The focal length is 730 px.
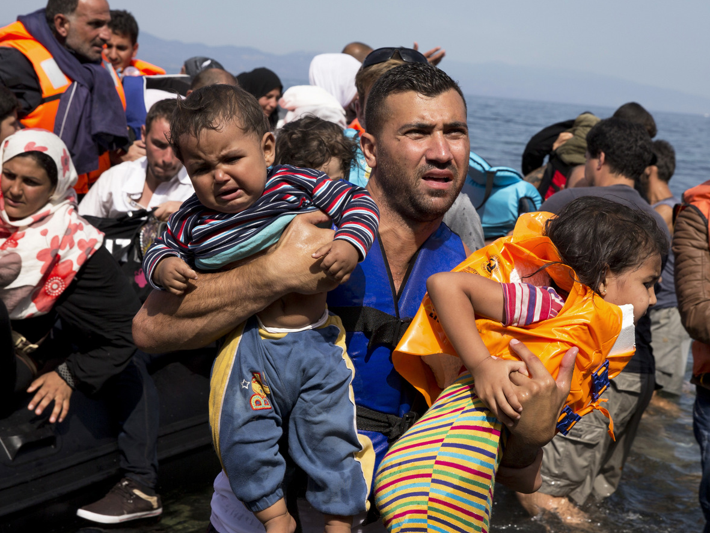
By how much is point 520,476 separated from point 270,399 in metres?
0.79

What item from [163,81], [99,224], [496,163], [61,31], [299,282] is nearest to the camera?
[299,282]

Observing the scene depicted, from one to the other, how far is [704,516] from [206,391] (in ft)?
10.7

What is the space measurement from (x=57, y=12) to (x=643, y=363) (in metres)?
5.07

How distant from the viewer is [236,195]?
2.17 m

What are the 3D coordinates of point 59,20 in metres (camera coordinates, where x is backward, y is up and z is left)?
(-5.71, 1.92, 2.31)

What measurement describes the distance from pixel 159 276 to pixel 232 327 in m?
0.28

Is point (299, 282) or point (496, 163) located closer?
point (299, 282)

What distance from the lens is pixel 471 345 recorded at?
1982mm

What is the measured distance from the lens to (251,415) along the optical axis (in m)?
2.05

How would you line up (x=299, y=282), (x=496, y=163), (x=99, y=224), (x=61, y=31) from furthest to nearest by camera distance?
1. (x=496, y=163)
2. (x=61, y=31)
3. (x=99, y=224)
4. (x=299, y=282)

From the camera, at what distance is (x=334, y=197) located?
2.20 meters

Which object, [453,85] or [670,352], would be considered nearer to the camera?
[453,85]

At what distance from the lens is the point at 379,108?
2364 mm

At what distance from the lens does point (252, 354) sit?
83.0 inches

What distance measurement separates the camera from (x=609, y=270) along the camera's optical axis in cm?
218

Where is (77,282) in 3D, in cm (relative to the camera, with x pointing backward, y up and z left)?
(-363, -8, 138)

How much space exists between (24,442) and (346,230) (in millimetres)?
2632

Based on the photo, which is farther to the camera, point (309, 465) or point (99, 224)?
point (99, 224)

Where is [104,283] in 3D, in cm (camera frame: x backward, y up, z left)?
(-368, -9, 126)

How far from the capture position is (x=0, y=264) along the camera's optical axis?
347cm

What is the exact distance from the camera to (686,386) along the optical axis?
874 cm

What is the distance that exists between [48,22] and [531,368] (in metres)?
5.26
